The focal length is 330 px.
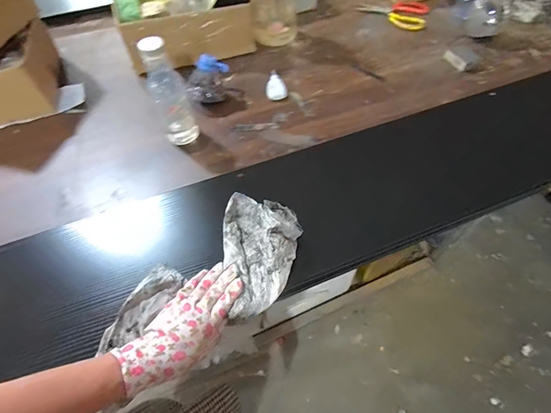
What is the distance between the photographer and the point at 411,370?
3.807 ft

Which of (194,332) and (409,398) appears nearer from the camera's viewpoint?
(194,332)

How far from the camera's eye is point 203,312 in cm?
43.4

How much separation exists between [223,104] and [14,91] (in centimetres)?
45.2

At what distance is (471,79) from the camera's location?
760 mm

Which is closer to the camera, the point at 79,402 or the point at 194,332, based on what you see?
the point at 79,402

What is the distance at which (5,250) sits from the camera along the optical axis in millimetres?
526

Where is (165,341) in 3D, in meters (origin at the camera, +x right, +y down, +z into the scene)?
(-0.137, 0.167, 0.411)

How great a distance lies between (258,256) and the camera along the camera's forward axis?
0.495 meters

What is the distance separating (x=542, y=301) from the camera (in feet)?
4.177

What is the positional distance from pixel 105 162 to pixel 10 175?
0.183 m

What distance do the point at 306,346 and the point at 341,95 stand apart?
3.002ft

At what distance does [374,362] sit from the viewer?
1.194 m

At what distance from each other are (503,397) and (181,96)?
1370 millimetres

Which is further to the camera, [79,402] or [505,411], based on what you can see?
[505,411]

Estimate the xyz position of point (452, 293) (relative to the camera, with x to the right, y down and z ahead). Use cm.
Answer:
(71.0, 34.7, 131.2)

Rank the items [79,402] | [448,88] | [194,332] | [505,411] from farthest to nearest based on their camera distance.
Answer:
[505,411] > [448,88] > [194,332] > [79,402]

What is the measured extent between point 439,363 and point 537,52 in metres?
1.005

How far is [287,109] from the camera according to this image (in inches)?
28.83

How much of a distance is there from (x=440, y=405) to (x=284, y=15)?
51.07 inches

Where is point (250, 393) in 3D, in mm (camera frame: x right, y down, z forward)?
(-87, 655, 1163)

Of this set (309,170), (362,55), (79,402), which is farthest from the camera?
(362,55)

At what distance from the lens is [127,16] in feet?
2.470
